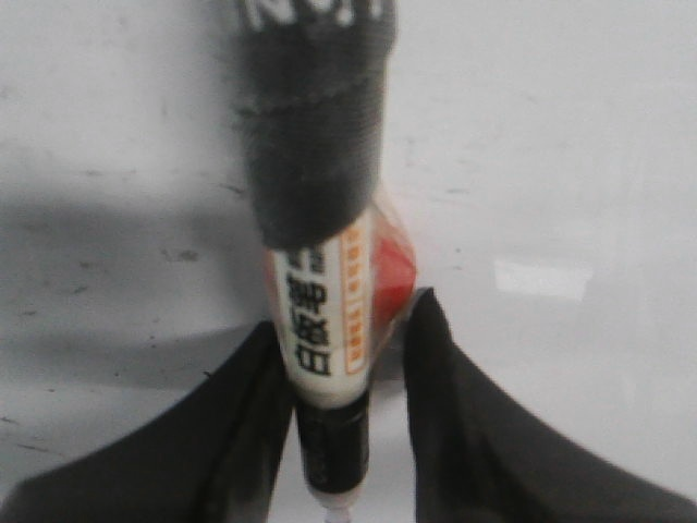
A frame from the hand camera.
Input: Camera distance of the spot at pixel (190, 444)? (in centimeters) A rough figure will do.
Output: ~7 cm
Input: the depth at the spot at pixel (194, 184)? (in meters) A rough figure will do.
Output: ~0.10 m
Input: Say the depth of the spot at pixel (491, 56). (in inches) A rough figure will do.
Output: ~4 in
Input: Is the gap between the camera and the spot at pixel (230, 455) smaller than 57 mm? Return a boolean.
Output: False
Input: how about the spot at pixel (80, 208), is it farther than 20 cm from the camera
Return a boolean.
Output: False
